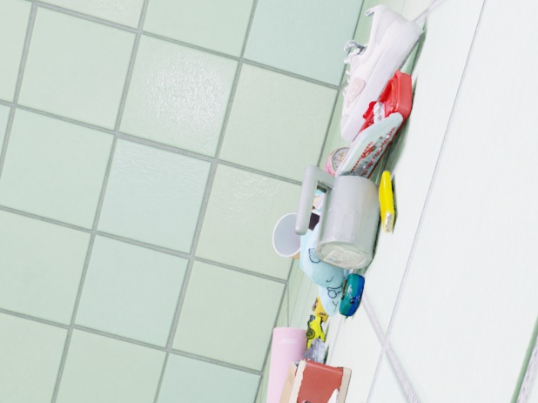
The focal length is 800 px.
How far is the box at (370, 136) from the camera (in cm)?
113.4
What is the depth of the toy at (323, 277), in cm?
116.2
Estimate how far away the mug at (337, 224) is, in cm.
107.8
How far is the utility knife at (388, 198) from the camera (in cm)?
101.8
